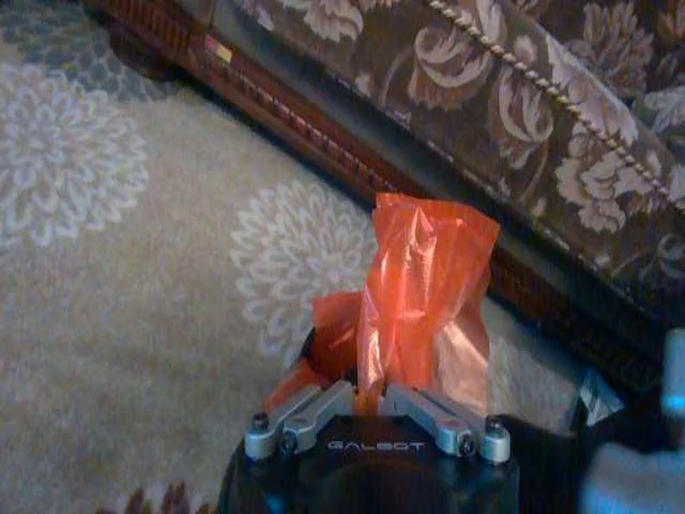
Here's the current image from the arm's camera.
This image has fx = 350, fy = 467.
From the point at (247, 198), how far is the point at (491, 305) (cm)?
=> Best guess: 73 cm.
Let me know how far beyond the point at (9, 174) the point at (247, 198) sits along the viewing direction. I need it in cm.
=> Something like 23 cm.
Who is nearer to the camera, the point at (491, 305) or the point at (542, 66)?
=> The point at (542, 66), I think.
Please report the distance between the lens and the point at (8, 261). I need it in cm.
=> I'd say 48 cm.
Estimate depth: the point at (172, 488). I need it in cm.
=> 45 cm.
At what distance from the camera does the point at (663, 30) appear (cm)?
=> Somewhere near 112 cm.
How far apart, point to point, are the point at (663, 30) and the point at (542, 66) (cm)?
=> About 88 cm apart.
